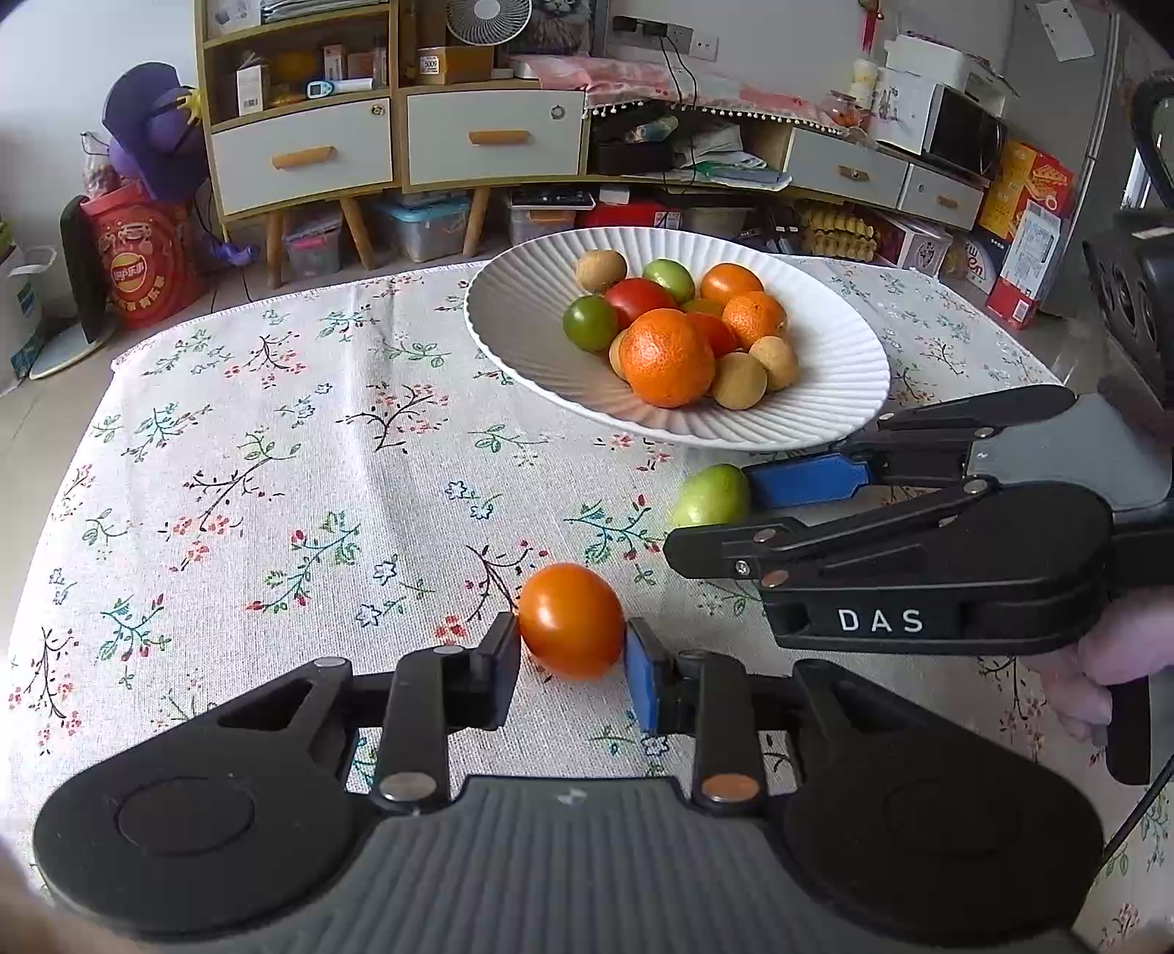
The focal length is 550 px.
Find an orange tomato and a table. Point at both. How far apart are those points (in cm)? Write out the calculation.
Orange tomato: at (571, 620), depth ≈ 14.6 cm
Table: at (256, 469), depth ≈ 21.2 cm
Offset across the image ≈ 14.6 cm
Depth offset = 21.2 - 14.6 = 6.6 cm
Straight-line distance = √(offset across the image² + depth offset²) = √(14.6² + 6.6²) = 16.0 cm
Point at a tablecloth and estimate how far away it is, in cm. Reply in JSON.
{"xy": [293, 477], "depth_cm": 21.0}
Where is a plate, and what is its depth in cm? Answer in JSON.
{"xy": [844, 381], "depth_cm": 22.8}
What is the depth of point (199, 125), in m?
0.686
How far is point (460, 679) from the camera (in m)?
0.108
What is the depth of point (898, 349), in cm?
33.9
